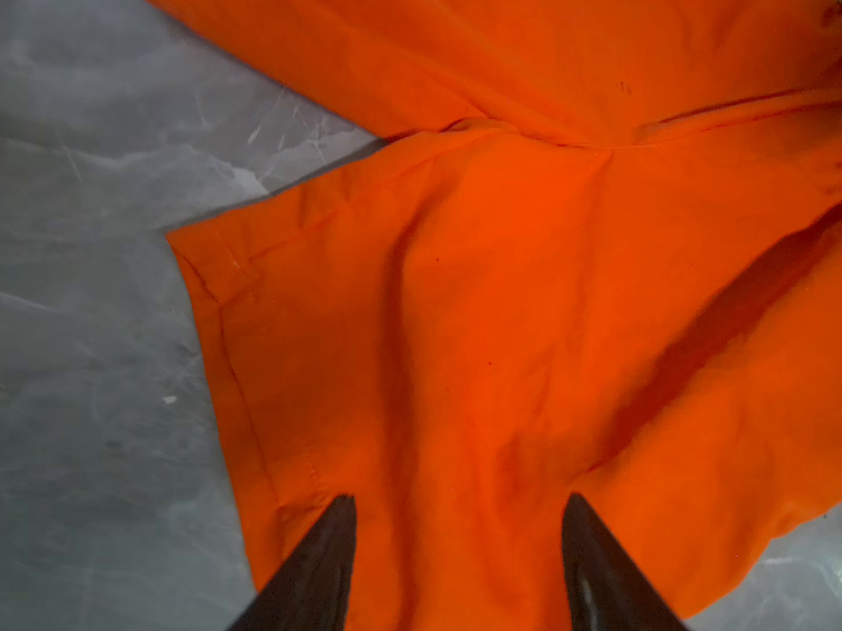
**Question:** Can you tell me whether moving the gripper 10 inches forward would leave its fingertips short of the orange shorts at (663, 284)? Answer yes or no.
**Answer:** No.

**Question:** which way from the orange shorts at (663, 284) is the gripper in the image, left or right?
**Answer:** Left.

